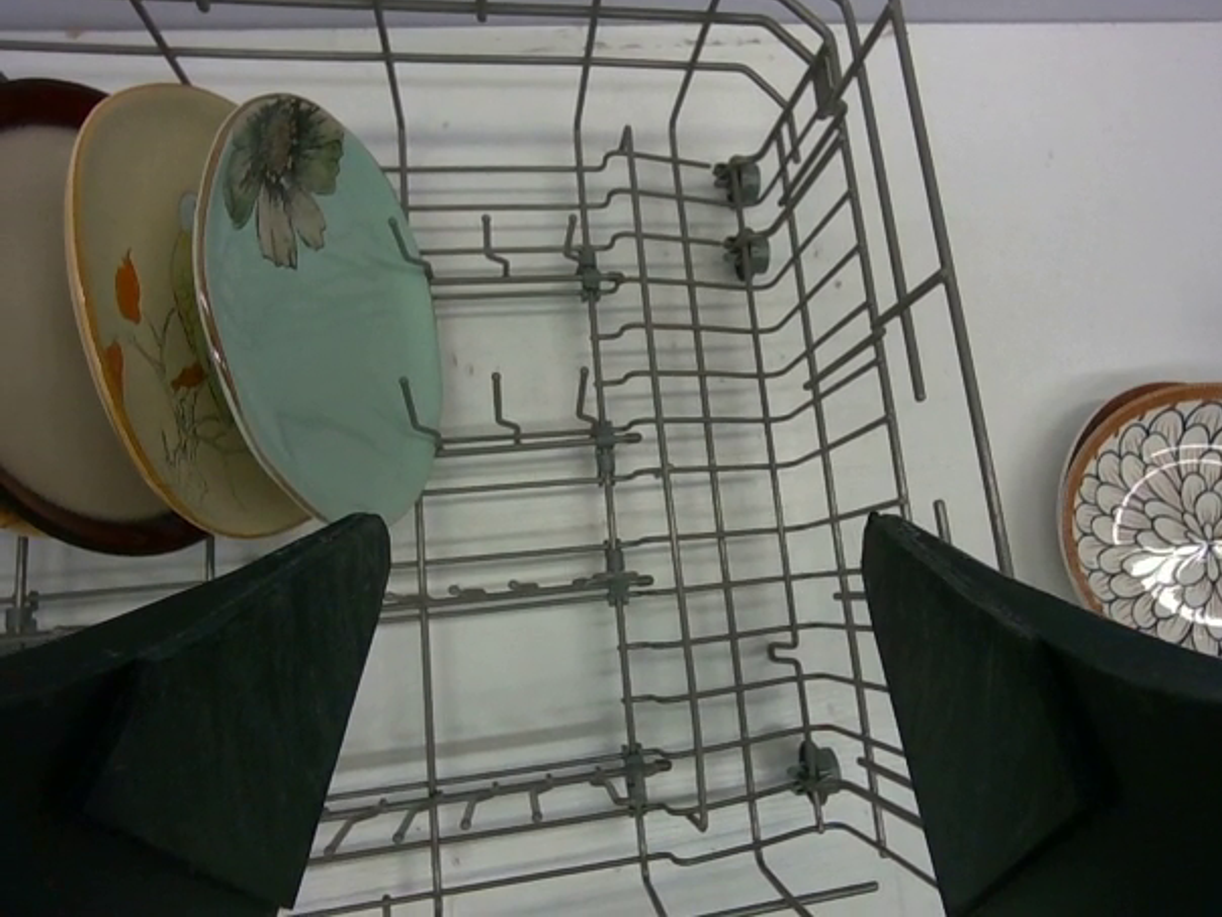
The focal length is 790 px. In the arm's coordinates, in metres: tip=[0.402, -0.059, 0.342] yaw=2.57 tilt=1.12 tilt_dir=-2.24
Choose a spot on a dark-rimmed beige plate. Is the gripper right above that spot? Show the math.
Dark-rimmed beige plate: pixel (37, 381)
Going straight down, the gripper lands at: (533, 592)
Error right in the image ≈ -0.194 m
Error up in the image ≈ 0.071 m
Image right, in the arm's axes = (cos(yaw), sin(yaw)) = (cos(2.57), sin(2.57)) = (-0.841, 0.541)
Image up, in the arm's axes = (-sin(yaw), cos(yaw)) = (-0.541, -0.841)
Move = error right × image right + error up × image up = -0.194 × (-0.841, 0.541) + 0.071 × (-0.541, -0.841) = (0.125, -0.165) m
Goal = tip + move = (0.402, -0.059) + (0.125, -0.165) = (0.527, -0.224) m
Length of the move = √(0.125² + (-0.165)²) = 0.207 m
Lined up (within 0.02 m)? 0.207 ≥ 0.02, so no
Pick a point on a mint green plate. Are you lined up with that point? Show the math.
Mint green plate: pixel (324, 330)
Going straight down, the gripper lands at: (533, 592)
Error right in the image ≈ -0.102 m
Error up in the image ≈ 0.113 m
Image right, in the arm's axes = (cos(yaw), sin(yaw)) = (cos(2.57), sin(2.57)) = (-0.841, 0.541)
Image up, in the arm's axes = (-sin(yaw), cos(yaw)) = (-0.541, -0.841)
Move = error right × image right + error up × image up = -0.102 × (-0.841, 0.541) + 0.113 × (-0.541, -0.841) = (0.025, -0.150) m
Goal = tip + move = (0.402, -0.059) + (0.025, -0.150) = (0.427, -0.209) m
Length of the move = √(0.025² + (-0.150)²) = 0.152 m
Lined up (within 0.02 m)? 0.152 ≥ 0.02, so no
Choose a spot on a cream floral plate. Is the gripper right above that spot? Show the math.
Cream floral plate: pixel (126, 310)
Going straight down, the gripper lands at: (533, 592)
Error right in the image ≈ -0.164 m
Error up in the image ≈ 0.098 m
Image right, in the arm's axes = (cos(yaw), sin(yaw)) = (cos(2.57), sin(2.57)) = (-0.841, 0.541)
Image up, in the arm's axes = (-sin(yaw), cos(yaw)) = (-0.541, -0.841)
Move = error right × image right + error up × image up = -0.164 × (-0.841, 0.541) + 0.098 × (-0.541, -0.841) = (0.085, -0.171) m
Goal = tip + move = (0.402, -0.059) + (0.085, -0.171) = (0.487, -0.230) m
Length of the move = √(0.085² + (-0.171)²) = 0.191 m
Lined up (within 0.02 m)? 0.191 ≥ 0.02, so no
